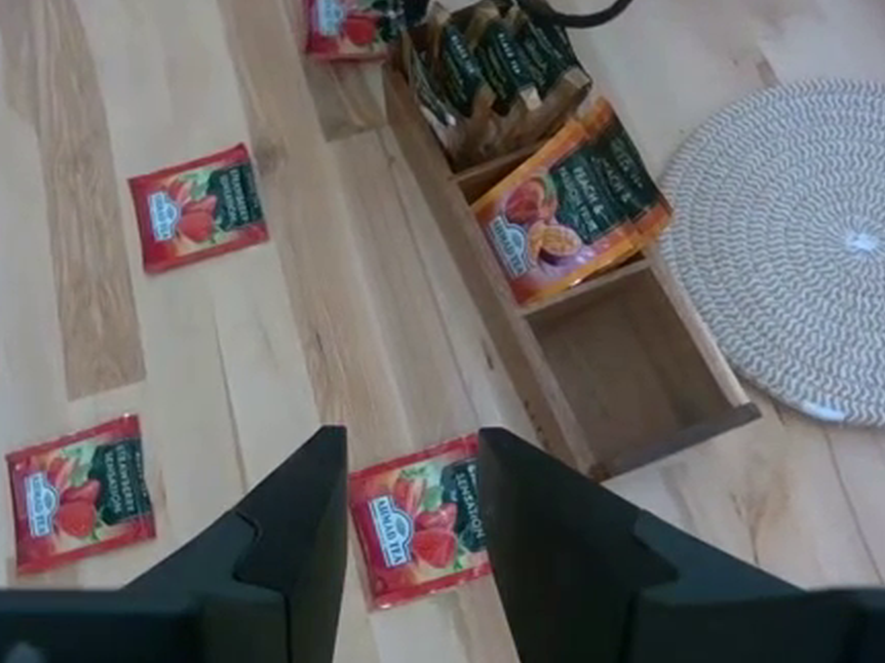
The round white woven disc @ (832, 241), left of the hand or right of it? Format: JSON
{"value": "right"}

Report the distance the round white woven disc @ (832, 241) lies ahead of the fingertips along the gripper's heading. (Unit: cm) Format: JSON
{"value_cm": 24.0}

